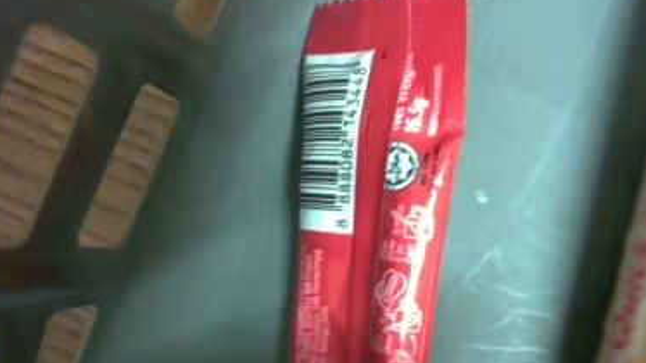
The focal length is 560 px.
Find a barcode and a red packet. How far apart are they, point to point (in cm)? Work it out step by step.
Barcode: at (337, 73), depth ≈ 9.5 cm
Red packet: at (387, 37), depth ≈ 9.4 cm
Offset across the image ≈ 1.0 cm
Depth offset = 9.5 − 9.4 = 0.1 cm
Distance = √(offset across the image² + depth offset²) = √(1.0² + 0.1²) = 1.0 cm
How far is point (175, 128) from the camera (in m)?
0.091
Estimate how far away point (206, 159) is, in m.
0.098
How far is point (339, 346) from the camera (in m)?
0.097
